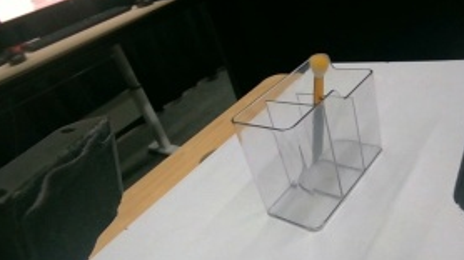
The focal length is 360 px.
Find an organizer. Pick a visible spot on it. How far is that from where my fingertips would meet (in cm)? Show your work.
Where the fingertips would meet: pixel (294, 155), depth ≈ 11.2 cm
Organizer: pixel (312, 147), depth ≈ 27.3 cm
Forward = object depth - fingertip depth = 27.3 - 11.2 = 16.1 cm
Right of the fingertips ≈ 2.8 cm
Down from the fingertips ≈ -0.3 cm
Distance = √(forward² + right² + down²) = √(16.1² + 2.8² + (-0.3)²) = 16.3 cm
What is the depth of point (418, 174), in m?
0.325
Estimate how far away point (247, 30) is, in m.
1.388
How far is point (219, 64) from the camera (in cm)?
271.2
